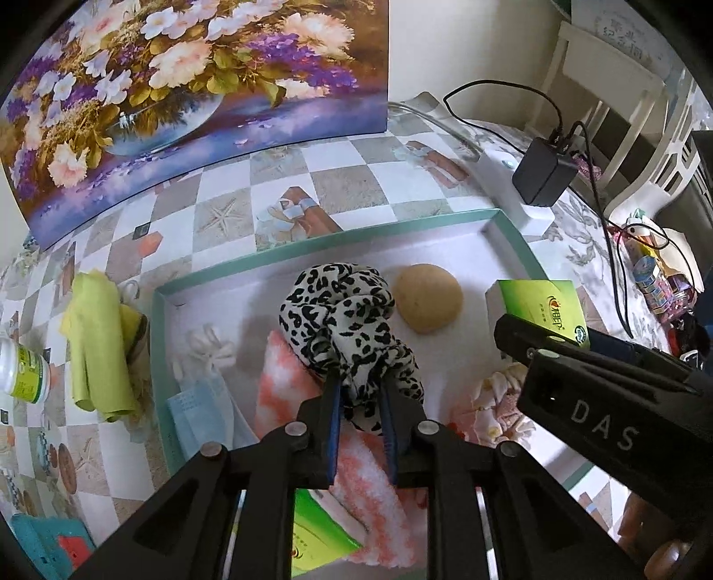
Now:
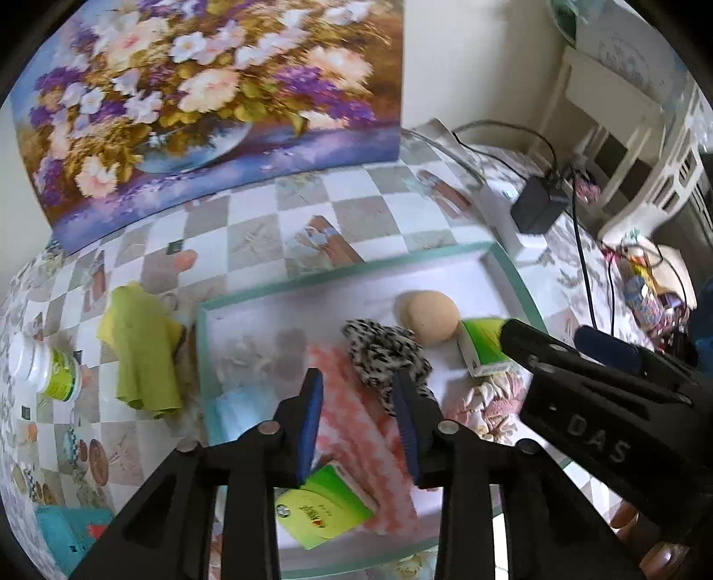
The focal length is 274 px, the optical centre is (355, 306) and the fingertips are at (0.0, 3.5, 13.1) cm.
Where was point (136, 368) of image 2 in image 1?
[85, 365]
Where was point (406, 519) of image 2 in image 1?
[402, 548]
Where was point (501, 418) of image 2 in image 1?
[518, 416]
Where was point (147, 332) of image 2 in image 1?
[99, 324]
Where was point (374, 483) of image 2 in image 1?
[362, 506]
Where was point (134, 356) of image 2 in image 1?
[84, 352]
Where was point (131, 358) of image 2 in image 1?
[81, 354]
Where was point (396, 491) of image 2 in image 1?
[390, 516]
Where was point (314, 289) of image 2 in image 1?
[285, 265]
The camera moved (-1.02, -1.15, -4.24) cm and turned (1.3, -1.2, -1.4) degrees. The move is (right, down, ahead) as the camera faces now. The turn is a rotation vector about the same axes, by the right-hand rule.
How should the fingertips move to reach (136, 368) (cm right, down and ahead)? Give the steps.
Same point in image 1: (85, 365)
Lens distortion: too large to triangulate
Depth by eye ≈ 16.2 cm
Right of the camera ≈ -17.5 cm
Down from the camera ≈ 4.9 cm
From the fingertips = (right, down, depth) − fingertips = (-17.5, 4.9, 16.2) − (0.0, 3.5, 13.1) = (-17.5, 1.4, 3.1) cm
Would closing now pinch that exact spot? no
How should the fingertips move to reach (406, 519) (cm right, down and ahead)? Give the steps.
Same point in image 1: (402, 548)
Lens distortion: too large to triangulate
Depth by eye ≈ 13.8 cm
Right of the camera ≈ 3.4 cm
Down from the camera ≈ 14.1 cm
From the fingertips = (right, down, depth) − fingertips = (3.4, 14.1, 13.8) − (0.0, 3.5, 13.1) = (3.4, 10.6, 0.7) cm
Would closing now pinch that exact spot? no
